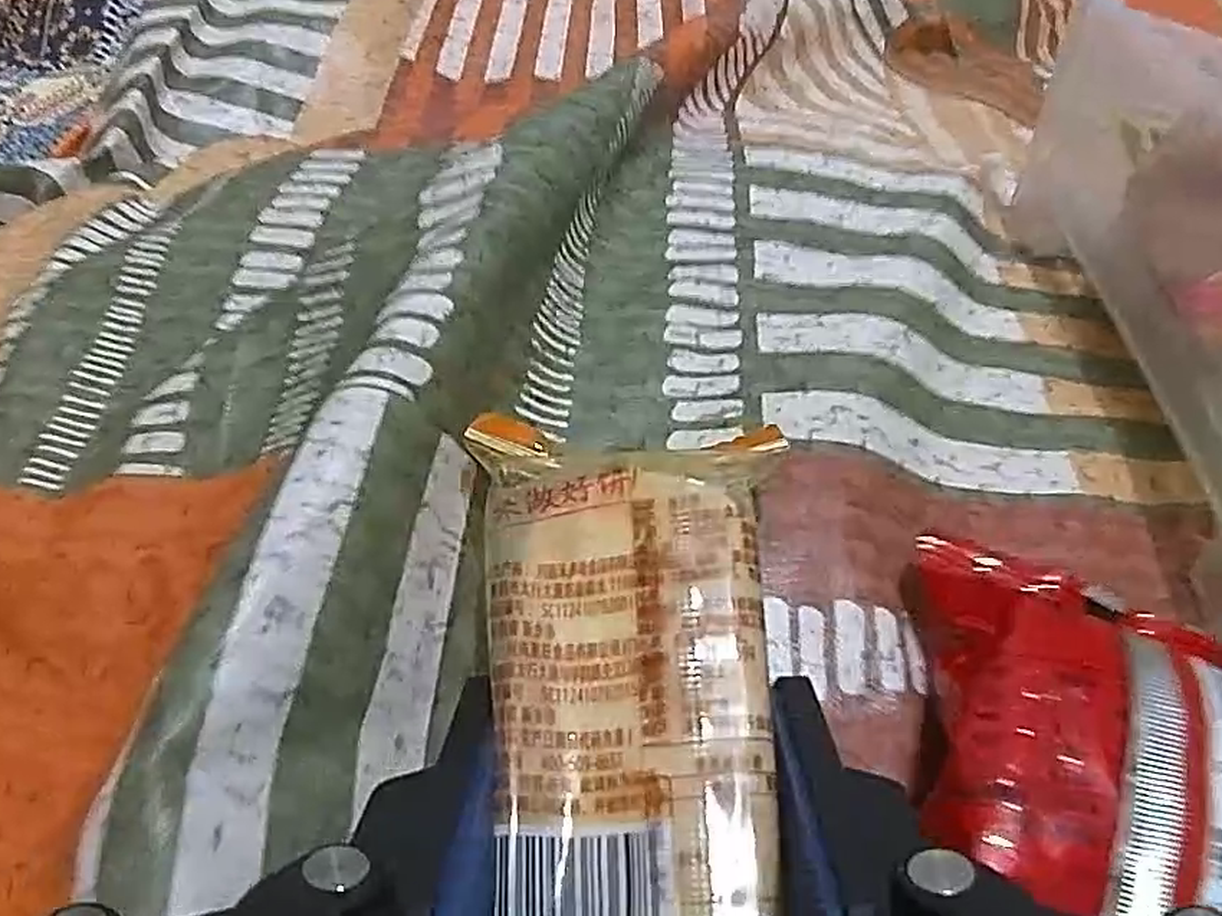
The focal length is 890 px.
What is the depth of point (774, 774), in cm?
10.2
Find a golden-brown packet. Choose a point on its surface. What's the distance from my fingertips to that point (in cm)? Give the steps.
Where the fingertips would meet: at (645, 711), depth ≈ 13.1 cm
Golden-brown packet: at (623, 578), depth ≈ 11.7 cm
Ahead = object depth - fingertip depth = 11.7 - 13.1 = -1.4 cm
Right of the fingertips ≈ -0.3 cm
Down from the fingertips ≈ -2.2 cm
Total distance = sqrt(ahead^2 + right^2 + down^2) = sqrt((-1.4)^2 + (-0.3)^2 + (-2.2)^2) = 2.6 cm
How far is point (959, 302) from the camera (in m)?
0.21
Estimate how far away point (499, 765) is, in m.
0.10
